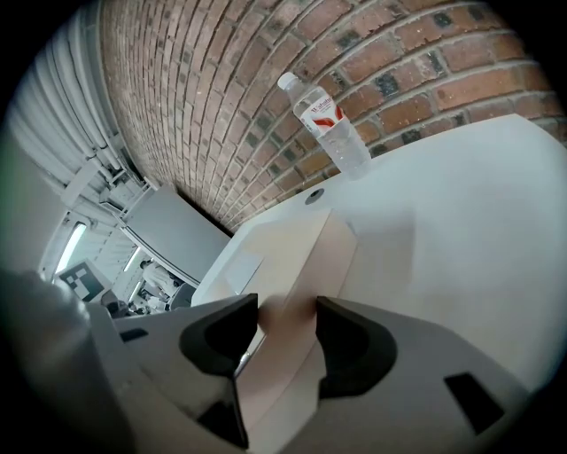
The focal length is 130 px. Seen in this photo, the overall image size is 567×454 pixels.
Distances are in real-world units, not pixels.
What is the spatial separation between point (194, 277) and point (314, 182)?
3.848 feet

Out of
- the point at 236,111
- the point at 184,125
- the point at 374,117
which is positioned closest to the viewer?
the point at 374,117

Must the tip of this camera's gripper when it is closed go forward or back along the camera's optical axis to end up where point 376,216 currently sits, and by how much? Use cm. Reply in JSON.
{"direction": "forward", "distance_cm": 4.9}

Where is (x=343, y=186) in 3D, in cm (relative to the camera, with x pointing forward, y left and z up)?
(26.1, -11.9, 9.2)

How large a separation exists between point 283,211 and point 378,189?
1.011 ft

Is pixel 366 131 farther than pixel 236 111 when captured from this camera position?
No

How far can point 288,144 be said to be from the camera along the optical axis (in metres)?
0.33

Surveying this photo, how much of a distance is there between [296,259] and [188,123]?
2.237 feet

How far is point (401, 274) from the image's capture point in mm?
94

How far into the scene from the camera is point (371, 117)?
193mm

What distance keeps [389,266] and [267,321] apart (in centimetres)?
12.1

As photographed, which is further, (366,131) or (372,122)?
(366,131)

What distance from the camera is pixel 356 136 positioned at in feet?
0.61

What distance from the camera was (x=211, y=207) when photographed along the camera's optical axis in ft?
3.42

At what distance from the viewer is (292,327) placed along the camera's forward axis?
3.92 inches

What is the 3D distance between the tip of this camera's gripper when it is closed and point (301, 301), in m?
0.02

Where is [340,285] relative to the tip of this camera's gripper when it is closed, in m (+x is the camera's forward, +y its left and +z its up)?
(0.021, -0.063, -0.004)

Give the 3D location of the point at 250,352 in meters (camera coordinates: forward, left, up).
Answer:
(0.088, 0.031, -0.103)

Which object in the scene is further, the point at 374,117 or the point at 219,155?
the point at 219,155

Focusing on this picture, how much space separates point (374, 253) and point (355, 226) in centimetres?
5.3

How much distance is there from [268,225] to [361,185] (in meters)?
0.18

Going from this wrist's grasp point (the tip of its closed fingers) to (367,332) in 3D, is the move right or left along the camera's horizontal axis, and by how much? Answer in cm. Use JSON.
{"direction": "right", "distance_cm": 4.3}

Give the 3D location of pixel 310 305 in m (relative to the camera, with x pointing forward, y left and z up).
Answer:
(0.101, -0.020, -0.061)

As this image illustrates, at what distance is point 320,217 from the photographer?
0.12 meters

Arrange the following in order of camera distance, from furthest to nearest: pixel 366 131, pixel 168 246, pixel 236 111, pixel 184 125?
pixel 168 246 → pixel 184 125 → pixel 236 111 → pixel 366 131

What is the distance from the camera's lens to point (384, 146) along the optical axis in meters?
0.22

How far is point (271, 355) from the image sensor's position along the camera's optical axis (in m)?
0.10
